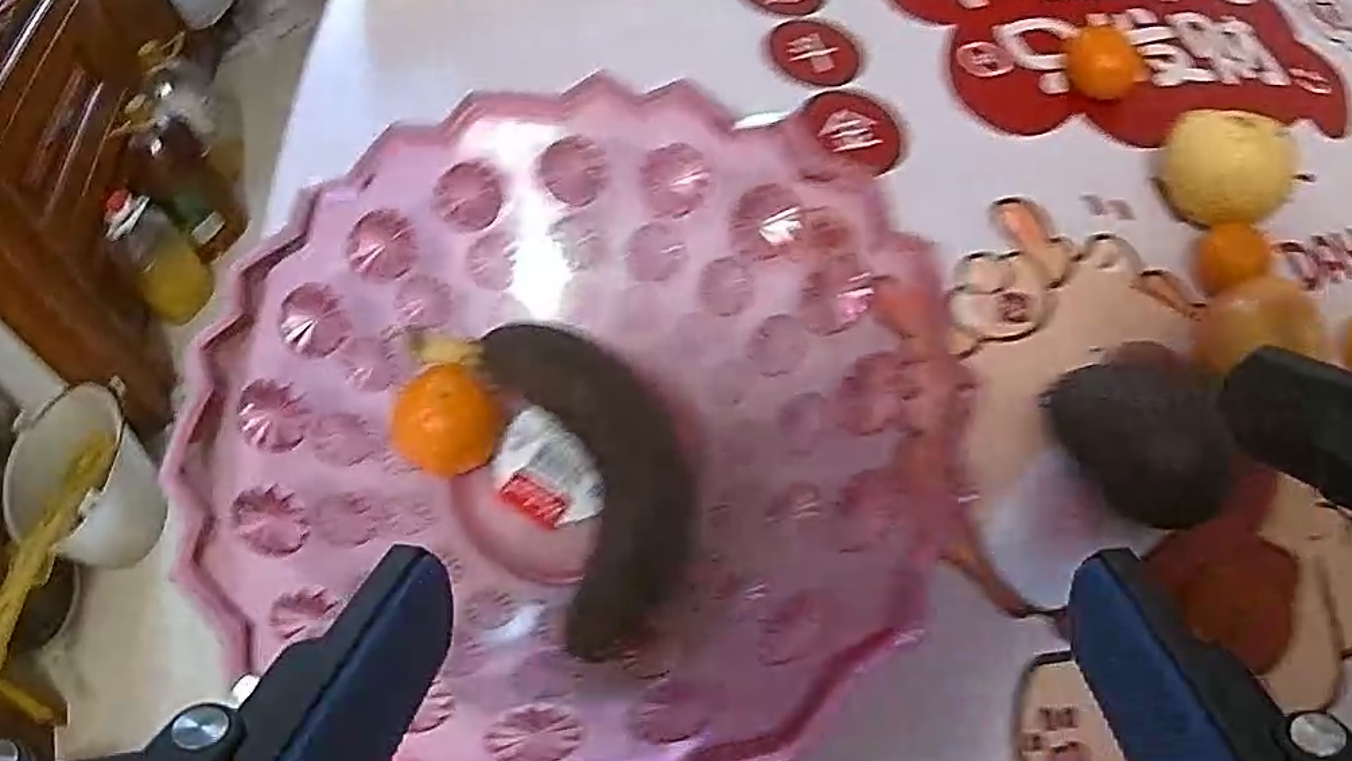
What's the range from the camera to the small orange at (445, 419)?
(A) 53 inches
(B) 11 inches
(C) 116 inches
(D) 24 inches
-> B
